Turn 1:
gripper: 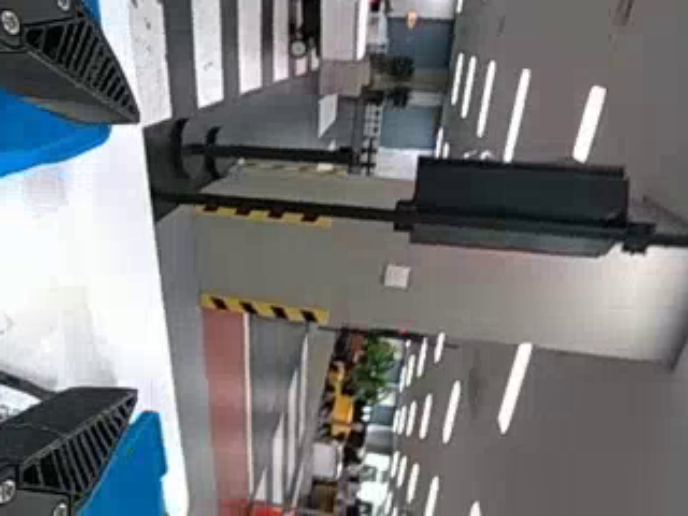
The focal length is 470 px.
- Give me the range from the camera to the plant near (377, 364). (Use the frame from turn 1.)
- The distance between the lens and the plant near (377, 364) is 11.15 metres.
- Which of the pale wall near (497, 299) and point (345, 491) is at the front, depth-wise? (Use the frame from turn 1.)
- When the pale wall near (497, 299) and point (345, 491) are compared by distance to the camera, the closer is the pale wall near (497, 299).
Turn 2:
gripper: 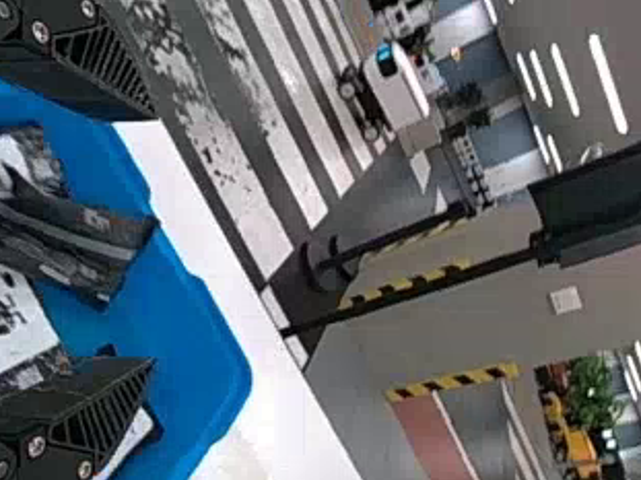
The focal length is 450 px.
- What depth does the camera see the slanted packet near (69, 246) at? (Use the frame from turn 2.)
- The slanted packet near (69, 246) sits 0.32 metres from the camera.
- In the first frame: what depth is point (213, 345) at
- Relative to the camera, point (213, 345) sits at a depth of 3.15 metres.
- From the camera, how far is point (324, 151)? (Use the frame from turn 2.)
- Point (324, 151) lies at roughly 3.45 metres from the camera.
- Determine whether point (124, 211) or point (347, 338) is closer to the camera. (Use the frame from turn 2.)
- From the camera's viewpoint, the closer of point (124, 211) and point (347, 338) is point (124, 211).
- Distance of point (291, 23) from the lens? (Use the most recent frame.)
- The camera is separated from point (291, 23) by 3.82 metres.
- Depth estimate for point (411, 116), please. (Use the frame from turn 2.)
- Point (411, 116) has a depth from the camera of 4.47 metres.
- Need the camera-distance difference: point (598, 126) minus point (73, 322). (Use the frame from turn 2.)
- Taking point (73, 322) as the reference, point (598, 126) is farther away by 6.13 metres.
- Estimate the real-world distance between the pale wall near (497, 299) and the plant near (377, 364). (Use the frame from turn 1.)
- A string stretched from the pale wall near (497, 299) to the plant near (377, 364) would measure 8.88 metres.
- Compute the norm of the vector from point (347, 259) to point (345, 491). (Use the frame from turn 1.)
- Taking depth into account, point (347, 259) and point (345, 491) are 8.59 metres apart.
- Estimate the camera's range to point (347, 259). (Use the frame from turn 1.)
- The z-distance from the camera to point (347, 259) is 2.58 metres.
